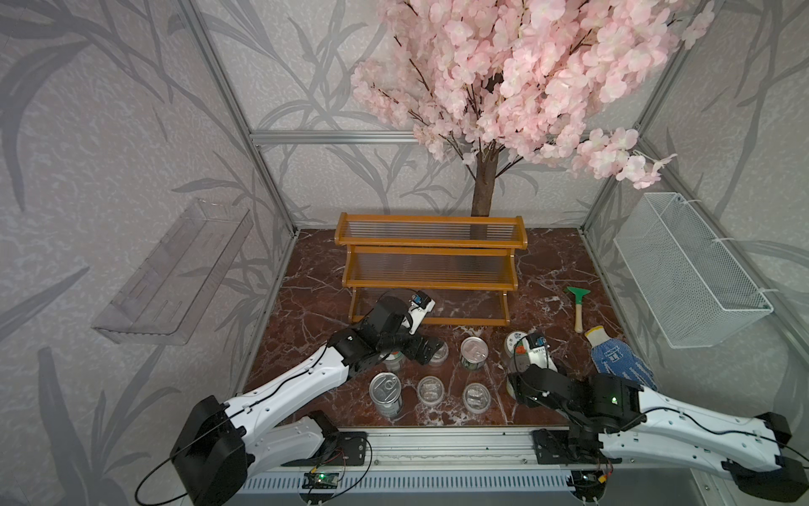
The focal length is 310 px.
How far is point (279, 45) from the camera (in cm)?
79.0
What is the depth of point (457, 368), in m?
0.88
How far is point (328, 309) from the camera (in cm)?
100.4
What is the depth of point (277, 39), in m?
0.78
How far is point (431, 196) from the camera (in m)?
1.17
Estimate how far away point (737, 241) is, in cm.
67.7
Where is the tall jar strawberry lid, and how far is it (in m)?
(397, 362), 0.824 m
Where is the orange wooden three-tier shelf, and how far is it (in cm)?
(465, 264), 113.0 cm
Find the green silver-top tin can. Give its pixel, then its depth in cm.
(474, 350), 85.4 cm
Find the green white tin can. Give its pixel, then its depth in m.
(386, 389), 0.735 m
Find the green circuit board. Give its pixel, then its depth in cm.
(329, 477), 72.0 cm
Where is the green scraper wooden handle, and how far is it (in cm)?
(579, 294), 100.3 cm
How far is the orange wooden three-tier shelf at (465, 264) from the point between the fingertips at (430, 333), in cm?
40.0
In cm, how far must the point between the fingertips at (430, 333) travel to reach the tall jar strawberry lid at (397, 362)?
12.5
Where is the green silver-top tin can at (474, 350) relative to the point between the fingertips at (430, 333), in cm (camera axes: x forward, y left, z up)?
6.4, -12.2, -6.2
